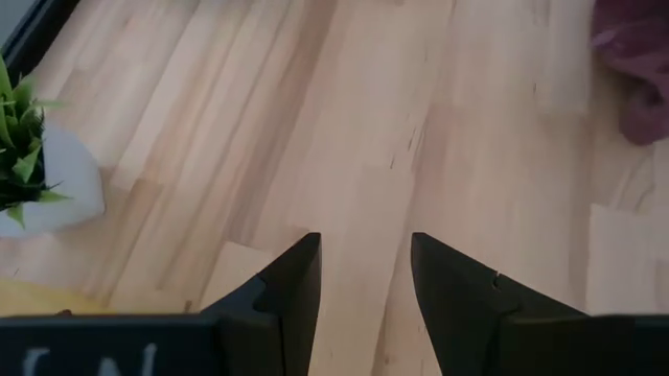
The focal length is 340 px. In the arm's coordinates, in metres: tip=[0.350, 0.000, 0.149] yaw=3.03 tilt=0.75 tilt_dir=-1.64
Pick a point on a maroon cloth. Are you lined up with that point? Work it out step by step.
Maroon cloth: at (630, 22)
Going straight down, the gripper lands at: (360, 299)
Offset right in the image ≈ 0.246 m
Offset up in the image ≈ 0.228 m
Image right, in the arm's axes = (cos(yaw), sin(yaw)) = (cos(3.03), sin(3.03)) = (-0.994, 0.111)
Image up, in the arm's axes = (-sin(yaw), cos(yaw)) = (-0.111, -0.994)
Move = offset right × image right + offset up × image up = 0.246 × (-0.994, 0.111) + 0.228 × (-0.111, -0.994) = (-0.270, -0.199) m
Goal = tip + move = (0.350, 0.000) + (-0.270, -0.199) = (0.080, -0.199) m
Length of the move = √((-0.270)² + (-0.199)²) = 0.335 m
Lined up (within 0.02 m)? 0.335 ≥ 0.02, so no
